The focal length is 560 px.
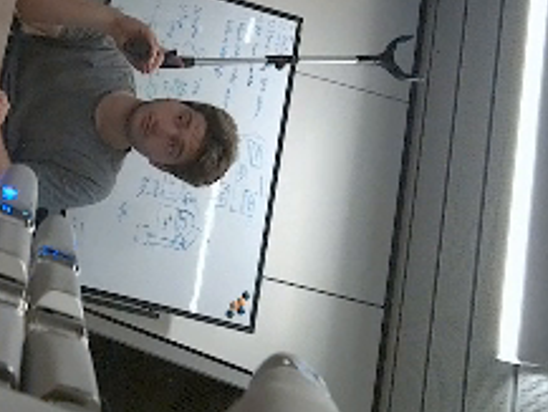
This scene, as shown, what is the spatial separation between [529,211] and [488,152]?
15.51 inches

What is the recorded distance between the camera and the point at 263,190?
83.55 inches

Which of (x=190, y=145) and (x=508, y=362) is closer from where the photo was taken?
(x=190, y=145)

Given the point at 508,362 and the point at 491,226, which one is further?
the point at 491,226

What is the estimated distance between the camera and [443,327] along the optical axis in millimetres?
2130

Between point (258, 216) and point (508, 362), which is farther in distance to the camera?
point (258, 216)

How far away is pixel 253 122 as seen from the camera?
84.55 inches

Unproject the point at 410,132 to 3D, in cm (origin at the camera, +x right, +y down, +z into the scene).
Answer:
(50.0, -26.5, 257.5)

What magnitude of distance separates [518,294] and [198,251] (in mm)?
911

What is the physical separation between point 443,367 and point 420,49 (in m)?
1.230

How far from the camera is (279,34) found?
7.328 feet

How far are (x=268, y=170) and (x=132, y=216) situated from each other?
527 mm

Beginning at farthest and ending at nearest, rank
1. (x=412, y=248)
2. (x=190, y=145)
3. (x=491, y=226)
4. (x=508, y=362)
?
(x=412, y=248)
(x=491, y=226)
(x=508, y=362)
(x=190, y=145)

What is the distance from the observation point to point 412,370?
86.65 inches

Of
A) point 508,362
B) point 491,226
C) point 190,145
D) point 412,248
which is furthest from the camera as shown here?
point 412,248

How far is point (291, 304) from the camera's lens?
7.498 feet

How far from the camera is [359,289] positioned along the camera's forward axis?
239.5cm

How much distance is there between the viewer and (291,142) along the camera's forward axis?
2.392 m

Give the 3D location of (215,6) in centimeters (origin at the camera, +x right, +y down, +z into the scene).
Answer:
(-23.0, -68.2, 215.7)

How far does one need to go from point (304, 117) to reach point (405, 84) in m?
0.457

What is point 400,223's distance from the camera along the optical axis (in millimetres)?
2482

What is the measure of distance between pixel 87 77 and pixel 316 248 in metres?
1.229

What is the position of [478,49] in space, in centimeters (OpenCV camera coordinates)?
(66.6, -50.3, 235.4)
